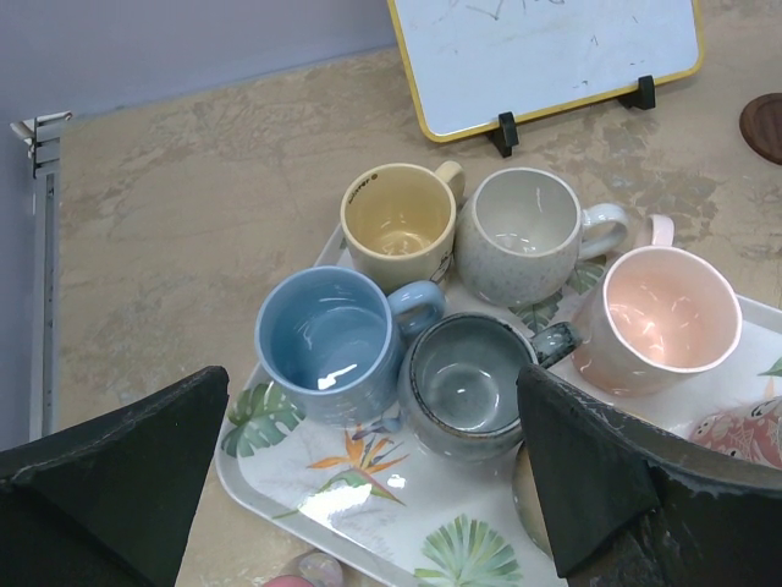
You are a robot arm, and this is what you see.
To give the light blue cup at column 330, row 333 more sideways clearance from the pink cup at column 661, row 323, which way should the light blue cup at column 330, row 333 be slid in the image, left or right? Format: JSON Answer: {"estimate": "left"}
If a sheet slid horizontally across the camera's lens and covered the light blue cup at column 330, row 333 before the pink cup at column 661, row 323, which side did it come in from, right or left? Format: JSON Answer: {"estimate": "left"}
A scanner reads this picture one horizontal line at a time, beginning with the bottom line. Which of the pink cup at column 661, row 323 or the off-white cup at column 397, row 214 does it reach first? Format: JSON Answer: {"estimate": "the pink cup"}
